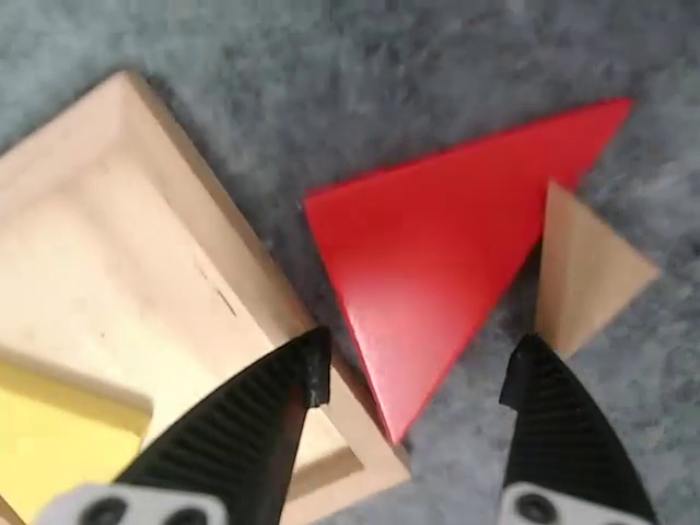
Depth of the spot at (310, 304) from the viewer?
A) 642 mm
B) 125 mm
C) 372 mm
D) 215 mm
B)

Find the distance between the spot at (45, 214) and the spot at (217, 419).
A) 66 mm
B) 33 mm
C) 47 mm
A)

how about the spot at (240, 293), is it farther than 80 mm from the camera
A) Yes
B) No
A)

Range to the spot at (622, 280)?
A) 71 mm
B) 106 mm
B)

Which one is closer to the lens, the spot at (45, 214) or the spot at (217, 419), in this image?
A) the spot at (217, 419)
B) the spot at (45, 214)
A)

